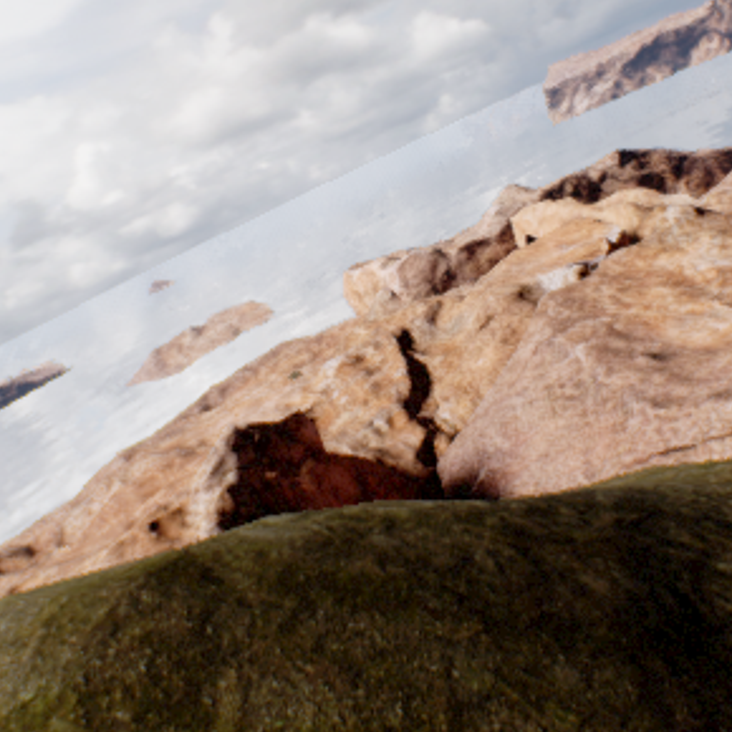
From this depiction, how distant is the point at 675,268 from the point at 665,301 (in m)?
6.00

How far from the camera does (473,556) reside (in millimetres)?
14741

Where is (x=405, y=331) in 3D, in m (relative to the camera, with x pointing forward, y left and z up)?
(63.07, -3.17, 2.97)

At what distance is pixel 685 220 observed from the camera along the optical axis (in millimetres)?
49850

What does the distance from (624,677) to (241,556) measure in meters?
6.13

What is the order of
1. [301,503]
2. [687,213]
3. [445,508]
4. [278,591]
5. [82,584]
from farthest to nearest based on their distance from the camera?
1. [687,213]
2. [301,503]
3. [445,508]
4. [82,584]
5. [278,591]

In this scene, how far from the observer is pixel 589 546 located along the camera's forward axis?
15.7 metres

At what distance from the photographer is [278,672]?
463 inches

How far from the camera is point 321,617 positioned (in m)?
12.7

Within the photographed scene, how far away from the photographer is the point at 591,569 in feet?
48.6

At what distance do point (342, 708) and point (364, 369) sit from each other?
47126 mm

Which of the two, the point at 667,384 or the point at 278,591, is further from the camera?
the point at 667,384

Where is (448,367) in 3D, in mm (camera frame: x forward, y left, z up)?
(55571, -5703, 227)

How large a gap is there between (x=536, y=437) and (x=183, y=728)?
97.3ft

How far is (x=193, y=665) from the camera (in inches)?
467

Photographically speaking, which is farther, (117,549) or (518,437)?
(518,437)

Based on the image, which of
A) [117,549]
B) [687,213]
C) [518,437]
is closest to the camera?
[117,549]

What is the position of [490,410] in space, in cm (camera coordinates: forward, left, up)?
(4450, -686, -211)

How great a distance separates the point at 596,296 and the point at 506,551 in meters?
34.0

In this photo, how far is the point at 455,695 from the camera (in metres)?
11.6

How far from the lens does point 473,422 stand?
45267mm

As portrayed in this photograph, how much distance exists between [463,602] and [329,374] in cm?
4658

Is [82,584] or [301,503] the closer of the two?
[82,584]
